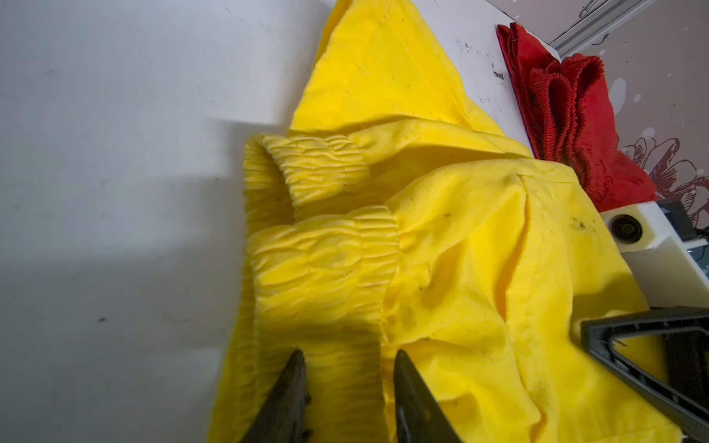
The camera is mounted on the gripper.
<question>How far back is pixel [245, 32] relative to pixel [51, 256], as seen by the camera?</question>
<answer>~58 millimetres</answer>
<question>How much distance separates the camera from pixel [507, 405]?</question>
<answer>~137 millimetres</answer>
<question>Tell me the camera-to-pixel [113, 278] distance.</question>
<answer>~86 millimetres</answer>
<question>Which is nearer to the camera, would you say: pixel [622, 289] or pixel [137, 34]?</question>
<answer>pixel [137, 34]</answer>
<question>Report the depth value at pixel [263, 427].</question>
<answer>~63 millimetres</answer>
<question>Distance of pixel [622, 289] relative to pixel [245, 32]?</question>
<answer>~305 millimetres</answer>
